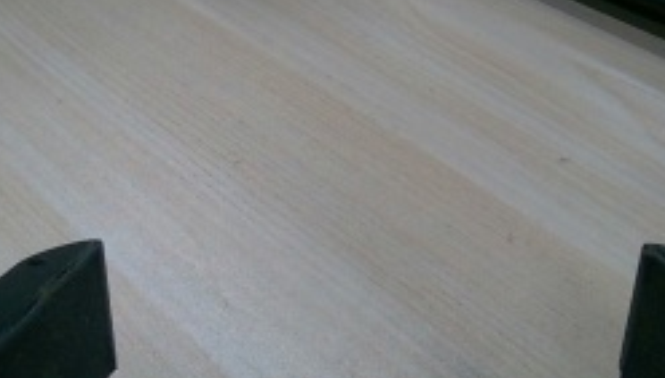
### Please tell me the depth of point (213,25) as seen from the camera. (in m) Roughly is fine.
0.19 metres

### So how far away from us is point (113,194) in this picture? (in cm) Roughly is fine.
14 centimetres

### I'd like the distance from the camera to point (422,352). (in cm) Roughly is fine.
12 centimetres

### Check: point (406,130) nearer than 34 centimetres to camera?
Yes

